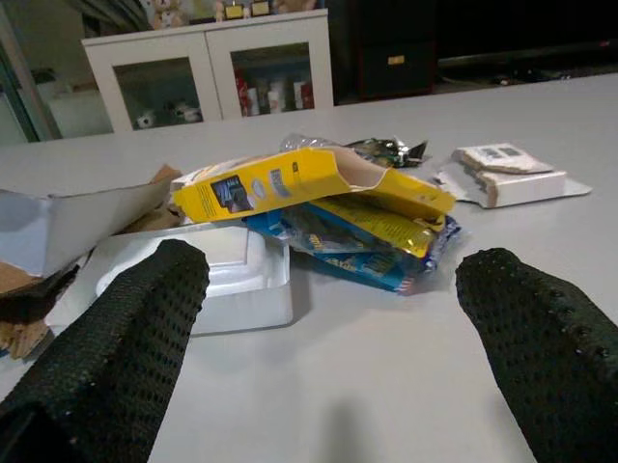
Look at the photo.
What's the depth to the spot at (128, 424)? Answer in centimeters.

Somewhere near 6.3 cm.

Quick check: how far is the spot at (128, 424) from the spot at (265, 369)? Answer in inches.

Somewhere around 6.1 in.

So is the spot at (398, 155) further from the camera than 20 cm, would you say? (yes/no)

yes

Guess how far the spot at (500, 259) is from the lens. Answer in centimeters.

It's about 8.7 cm away.

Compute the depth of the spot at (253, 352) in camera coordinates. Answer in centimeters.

22.4 cm from the camera.

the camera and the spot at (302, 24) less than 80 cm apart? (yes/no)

no

